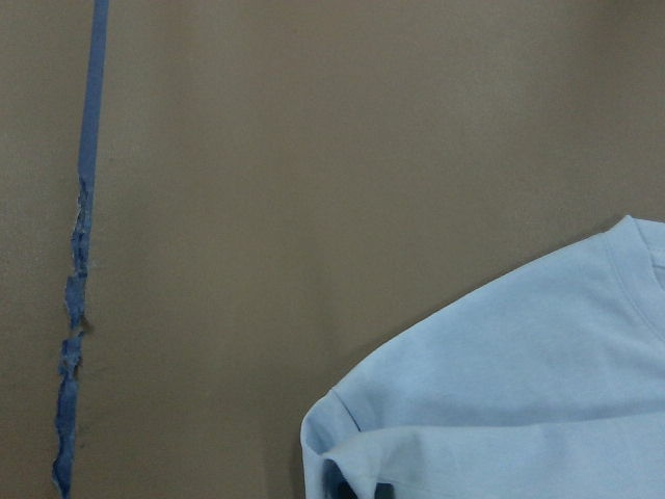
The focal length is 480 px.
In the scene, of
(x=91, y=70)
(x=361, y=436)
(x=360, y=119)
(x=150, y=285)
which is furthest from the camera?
(x=91, y=70)

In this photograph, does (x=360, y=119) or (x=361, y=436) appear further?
(x=360, y=119)

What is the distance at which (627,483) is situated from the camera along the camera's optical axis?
0.652 feet

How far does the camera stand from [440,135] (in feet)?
0.856

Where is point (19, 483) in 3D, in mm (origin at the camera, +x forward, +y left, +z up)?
(213, 139, -103)

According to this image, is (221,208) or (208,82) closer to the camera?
(221,208)

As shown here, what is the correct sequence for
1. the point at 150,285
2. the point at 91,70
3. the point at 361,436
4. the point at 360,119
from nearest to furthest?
the point at 361,436 → the point at 150,285 → the point at 360,119 → the point at 91,70

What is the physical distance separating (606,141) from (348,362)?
0.178 metres

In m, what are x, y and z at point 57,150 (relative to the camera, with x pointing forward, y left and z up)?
(0.270, 0.154, 0.057)

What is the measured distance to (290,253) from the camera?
0.243 meters

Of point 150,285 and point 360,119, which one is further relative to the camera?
point 360,119

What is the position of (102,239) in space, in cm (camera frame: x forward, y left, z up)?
(25.1, 12.0, 0.7)

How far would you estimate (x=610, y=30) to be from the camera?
279 mm

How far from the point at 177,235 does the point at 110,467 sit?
0.112 m

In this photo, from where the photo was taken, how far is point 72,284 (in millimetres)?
243

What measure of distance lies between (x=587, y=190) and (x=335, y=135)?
5.27 inches

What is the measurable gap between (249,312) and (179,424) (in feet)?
0.193

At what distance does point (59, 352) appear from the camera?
232 mm

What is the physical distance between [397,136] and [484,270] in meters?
0.086

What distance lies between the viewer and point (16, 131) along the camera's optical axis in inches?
10.87

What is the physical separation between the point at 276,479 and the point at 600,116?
0.805 feet

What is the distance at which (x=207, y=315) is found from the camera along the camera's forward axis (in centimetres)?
23.4

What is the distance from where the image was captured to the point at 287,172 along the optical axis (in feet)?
0.848
